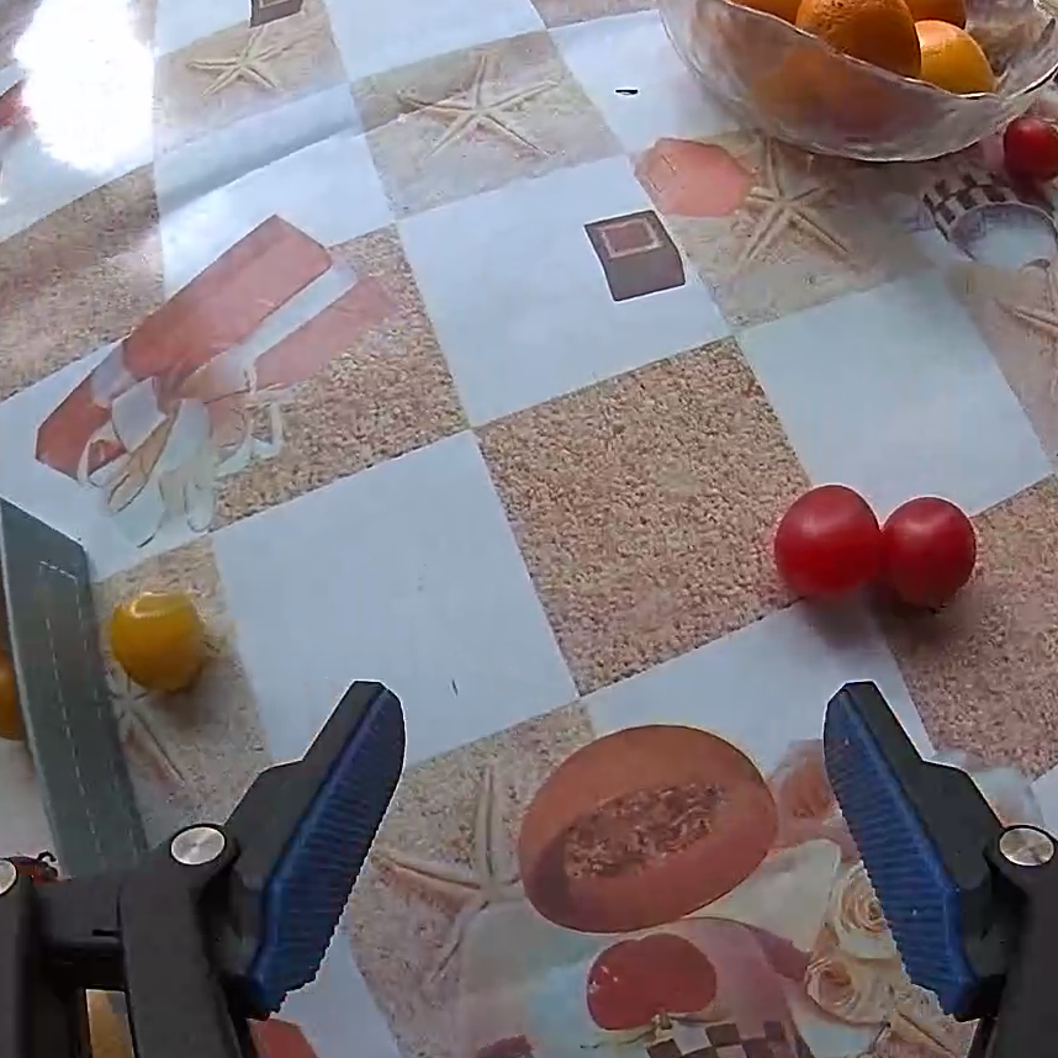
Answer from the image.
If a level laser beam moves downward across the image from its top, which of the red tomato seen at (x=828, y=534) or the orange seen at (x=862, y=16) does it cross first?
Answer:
The orange.
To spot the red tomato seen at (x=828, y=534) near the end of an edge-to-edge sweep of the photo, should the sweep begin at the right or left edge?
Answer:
Left.
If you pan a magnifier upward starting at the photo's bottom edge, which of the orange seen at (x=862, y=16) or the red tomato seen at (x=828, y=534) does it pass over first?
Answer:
The red tomato.
